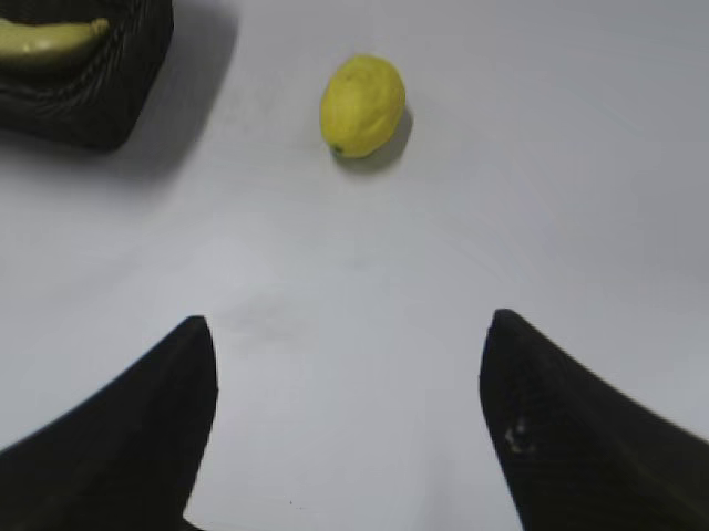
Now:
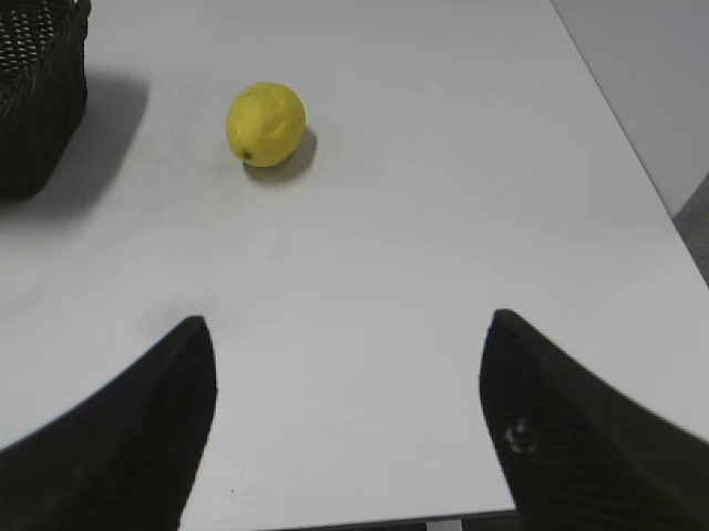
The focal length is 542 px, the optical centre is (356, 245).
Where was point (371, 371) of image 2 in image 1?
[433, 411]
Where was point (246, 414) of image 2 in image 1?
[311, 431]
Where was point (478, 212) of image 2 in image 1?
[574, 249]
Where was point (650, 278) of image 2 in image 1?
out of view
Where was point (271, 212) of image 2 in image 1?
[355, 209]
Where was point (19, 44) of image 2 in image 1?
out of view
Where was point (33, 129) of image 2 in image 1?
[121, 94]
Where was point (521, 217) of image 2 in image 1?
[620, 263]
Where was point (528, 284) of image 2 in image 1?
[610, 347]
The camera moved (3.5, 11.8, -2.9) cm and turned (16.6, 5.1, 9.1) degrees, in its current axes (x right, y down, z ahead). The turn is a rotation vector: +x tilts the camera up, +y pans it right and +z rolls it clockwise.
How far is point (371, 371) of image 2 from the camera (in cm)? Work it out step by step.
Match in image 1: (433, 411)
Lens distortion: small
With the camera's turn undone = (433, 411) rotated by (-16.6, -5.1, -9.1) degrees = (434, 588)
Disparity in y = 588 − 371 = 217 px
Pixels from centre = 588 − 245 = 343 px
Depth = (focal length × move down − pixels from centre × move ahead) ÷ disparity = (542 × 11.8 − 343 × (-2.9)) ÷ 217 = (6395.6 − (-994.7)) ÷ 217 = 7390.3 ÷ 217 = 34.1 cm
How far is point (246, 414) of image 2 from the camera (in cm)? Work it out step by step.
Match in image 1: (311, 431)
Lens distortion: small
With the camera's turn undone = (311, 431) rotated by (-16.6, -5.1, -9.1) degrees = (300, 645)
Disparity in y = 645 − 414 = 231 px
Pixels from centre = 645 − 245 = 400 px
Depth = (focal length × move down − pixels from centre × move ahead) ÷ disparity = (542 × 11.8 − 400 × (-2.9)) ÷ 231 = (6395.6 − (-1160)) ÷ 231 = 7555.6 ÷ 231 = 32.7 cm
